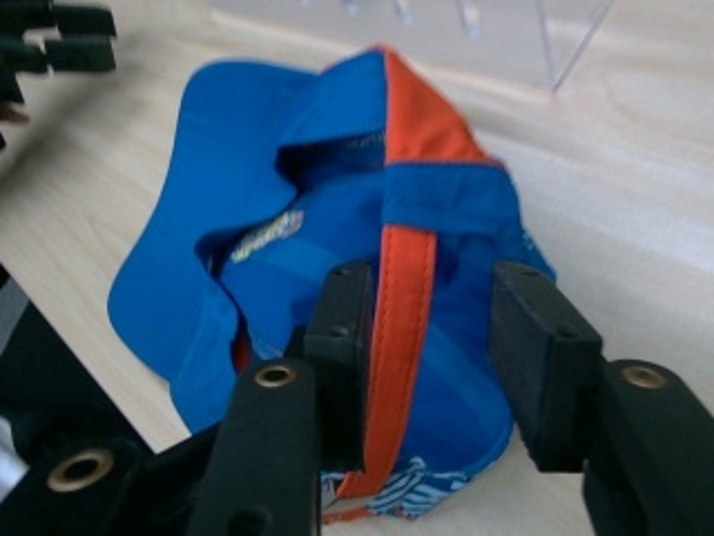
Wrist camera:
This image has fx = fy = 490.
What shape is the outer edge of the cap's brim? The outer edge of the brim is curved.
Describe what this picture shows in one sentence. A black gripper's two jaws are positioned on either side of an orange strap on a blue cap lying on a light wooden surface, with a clear plastic object behind it.
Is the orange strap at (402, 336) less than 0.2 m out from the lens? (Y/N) Y
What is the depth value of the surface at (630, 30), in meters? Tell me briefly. From the lens, the surface at (630, 30) is about 0.206 m away.
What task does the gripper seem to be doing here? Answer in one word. Grasping
